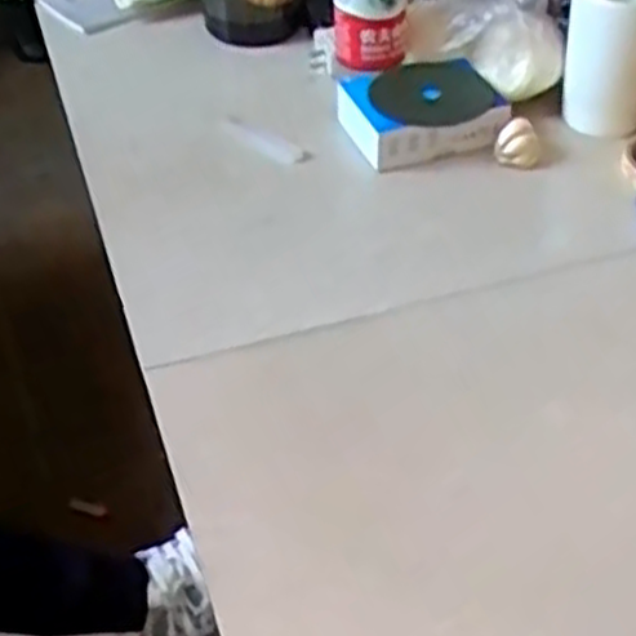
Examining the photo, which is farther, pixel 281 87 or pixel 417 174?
pixel 281 87

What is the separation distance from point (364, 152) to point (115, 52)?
324mm

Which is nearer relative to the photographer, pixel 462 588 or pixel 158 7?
pixel 462 588

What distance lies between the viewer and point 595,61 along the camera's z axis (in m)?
0.82

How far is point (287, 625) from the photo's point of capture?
0.53 meters

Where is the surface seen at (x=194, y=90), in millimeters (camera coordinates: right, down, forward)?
(-120, -220, 982)

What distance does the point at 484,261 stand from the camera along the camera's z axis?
2.546ft

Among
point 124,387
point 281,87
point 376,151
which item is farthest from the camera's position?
point 124,387

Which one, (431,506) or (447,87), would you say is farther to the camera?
(447,87)

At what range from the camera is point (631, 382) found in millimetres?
635

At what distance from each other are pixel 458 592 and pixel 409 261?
0.30 metres

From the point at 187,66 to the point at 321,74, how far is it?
0.13 m

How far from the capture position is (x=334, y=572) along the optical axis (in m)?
0.55

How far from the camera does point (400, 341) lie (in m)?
0.66

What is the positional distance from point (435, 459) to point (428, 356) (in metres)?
0.08

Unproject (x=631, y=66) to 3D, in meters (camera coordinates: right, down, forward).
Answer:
(0.252, -0.202, 0.808)

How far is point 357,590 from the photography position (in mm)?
542

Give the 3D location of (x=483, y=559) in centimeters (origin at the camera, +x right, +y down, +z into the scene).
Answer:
(8.8, 12.9, 54.3)

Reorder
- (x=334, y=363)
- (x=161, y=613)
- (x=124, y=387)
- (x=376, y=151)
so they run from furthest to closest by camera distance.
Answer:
(x=124, y=387) > (x=376, y=151) > (x=161, y=613) > (x=334, y=363)

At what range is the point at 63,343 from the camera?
1.27 m

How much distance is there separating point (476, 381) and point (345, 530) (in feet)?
0.43

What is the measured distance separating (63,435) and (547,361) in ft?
2.43

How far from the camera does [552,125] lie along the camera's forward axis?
0.84 metres
